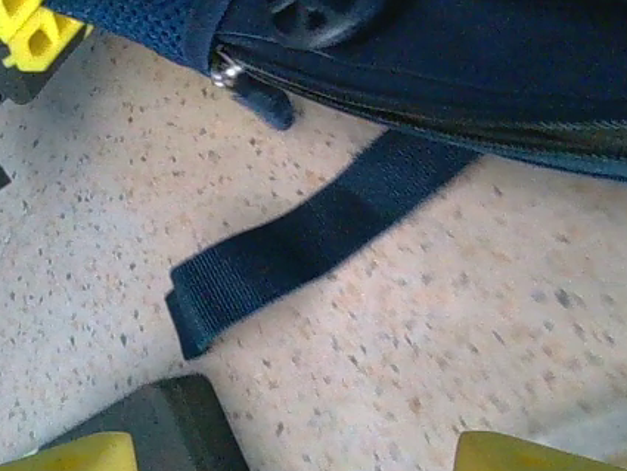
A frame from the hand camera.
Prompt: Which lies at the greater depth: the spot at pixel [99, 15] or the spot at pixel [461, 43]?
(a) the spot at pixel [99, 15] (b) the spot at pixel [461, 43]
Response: a

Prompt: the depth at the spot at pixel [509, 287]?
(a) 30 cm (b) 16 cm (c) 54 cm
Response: b

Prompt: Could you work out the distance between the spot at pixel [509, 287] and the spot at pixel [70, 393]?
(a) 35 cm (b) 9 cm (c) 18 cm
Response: c

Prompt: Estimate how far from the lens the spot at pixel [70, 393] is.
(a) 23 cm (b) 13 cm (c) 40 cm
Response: a

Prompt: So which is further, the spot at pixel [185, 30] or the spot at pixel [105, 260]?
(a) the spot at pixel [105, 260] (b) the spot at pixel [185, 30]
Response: a

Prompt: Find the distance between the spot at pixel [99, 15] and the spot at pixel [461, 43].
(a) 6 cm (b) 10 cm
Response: b

